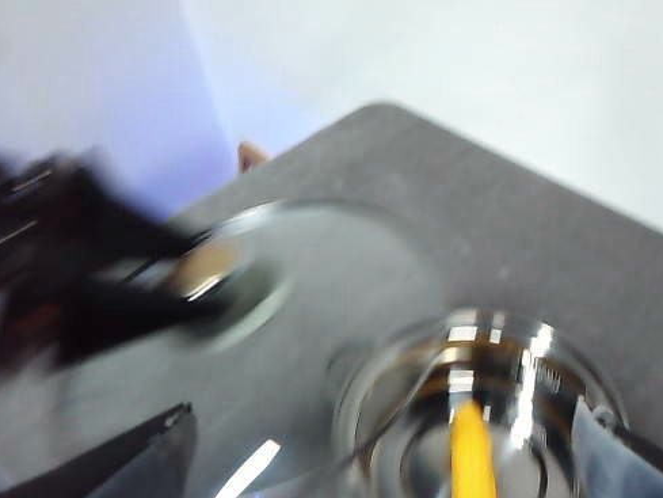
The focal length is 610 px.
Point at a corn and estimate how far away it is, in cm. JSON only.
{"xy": [473, 474], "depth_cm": 51.1}
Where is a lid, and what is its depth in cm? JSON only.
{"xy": [305, 291], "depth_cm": 78.2}
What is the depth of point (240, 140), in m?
1.57
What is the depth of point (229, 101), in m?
1.49
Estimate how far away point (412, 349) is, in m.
0.56
